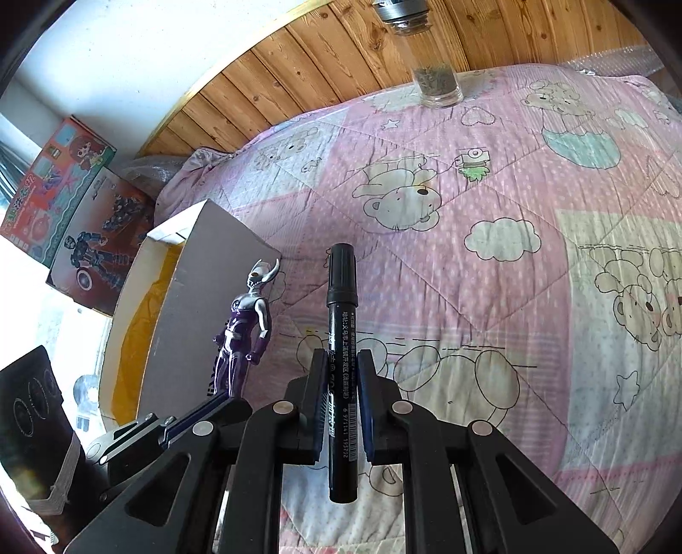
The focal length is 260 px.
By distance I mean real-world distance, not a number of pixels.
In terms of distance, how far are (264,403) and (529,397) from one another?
0.783 feet

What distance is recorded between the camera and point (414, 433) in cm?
6.6

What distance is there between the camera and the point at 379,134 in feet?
1.078

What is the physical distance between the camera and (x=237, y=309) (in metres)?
0.146

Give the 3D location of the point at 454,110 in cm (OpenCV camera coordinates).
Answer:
(15.9, -25.0, 27.8)

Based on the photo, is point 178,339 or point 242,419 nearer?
point 242,419

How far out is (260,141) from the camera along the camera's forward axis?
0.552 metres

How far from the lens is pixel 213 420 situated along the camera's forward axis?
117 mm

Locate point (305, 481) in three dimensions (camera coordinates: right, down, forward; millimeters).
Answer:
(-31, 171, 187)

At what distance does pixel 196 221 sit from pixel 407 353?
222 mm

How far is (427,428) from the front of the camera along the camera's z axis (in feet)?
0.222

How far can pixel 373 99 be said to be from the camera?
15.04 inches

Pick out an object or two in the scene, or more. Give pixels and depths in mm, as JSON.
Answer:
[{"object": "black marker pen", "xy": [341, 324], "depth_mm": 124}, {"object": "cardboard box", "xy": [213, 264], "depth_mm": 227}]

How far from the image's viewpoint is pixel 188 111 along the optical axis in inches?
18.59

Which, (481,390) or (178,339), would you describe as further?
(178,339)

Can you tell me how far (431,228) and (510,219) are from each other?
0.076 meters

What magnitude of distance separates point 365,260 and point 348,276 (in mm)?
122

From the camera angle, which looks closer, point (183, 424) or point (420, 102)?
point (183, 424)
